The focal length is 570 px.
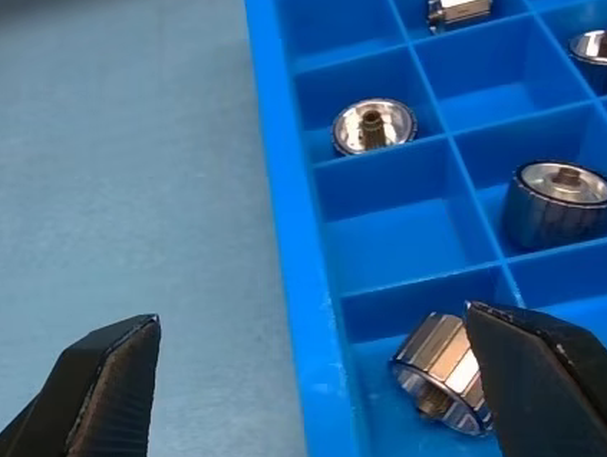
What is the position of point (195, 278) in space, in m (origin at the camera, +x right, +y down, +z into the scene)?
(-0.050, 0.023, 0.260)

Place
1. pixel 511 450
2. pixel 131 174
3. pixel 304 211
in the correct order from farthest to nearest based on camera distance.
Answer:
pixel 131 174
pixel 304 211
pixel 511 450

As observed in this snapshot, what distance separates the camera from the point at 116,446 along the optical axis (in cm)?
7.4

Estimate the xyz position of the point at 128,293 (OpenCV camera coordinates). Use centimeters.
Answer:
(-8.3, 3.1, 26.1)

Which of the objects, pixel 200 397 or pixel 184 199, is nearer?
pixel 200 397

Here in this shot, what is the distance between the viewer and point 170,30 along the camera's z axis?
381 mm

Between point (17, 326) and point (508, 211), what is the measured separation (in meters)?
0.227

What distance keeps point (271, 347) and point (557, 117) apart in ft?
0.473

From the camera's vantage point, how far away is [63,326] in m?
0.257

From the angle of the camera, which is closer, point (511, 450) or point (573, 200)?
point (511, 450)

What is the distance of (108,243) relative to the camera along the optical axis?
28.2 centimetres

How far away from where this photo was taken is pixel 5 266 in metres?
0.287

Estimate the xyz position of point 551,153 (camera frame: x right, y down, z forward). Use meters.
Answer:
(0.099, -0.030, 0.235)

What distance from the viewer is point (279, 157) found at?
0.222m

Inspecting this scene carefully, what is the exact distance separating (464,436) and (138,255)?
169 mm

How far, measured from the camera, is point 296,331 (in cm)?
17.8

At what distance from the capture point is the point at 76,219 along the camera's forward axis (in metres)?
0.296

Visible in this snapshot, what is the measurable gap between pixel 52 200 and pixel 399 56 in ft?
0.657

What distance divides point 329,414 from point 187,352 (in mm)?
96

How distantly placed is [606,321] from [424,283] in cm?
6.7

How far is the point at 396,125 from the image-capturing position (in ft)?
0.835

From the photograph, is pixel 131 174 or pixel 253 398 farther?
pixel 131 174

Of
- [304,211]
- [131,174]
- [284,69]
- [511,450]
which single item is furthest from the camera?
[131,174]
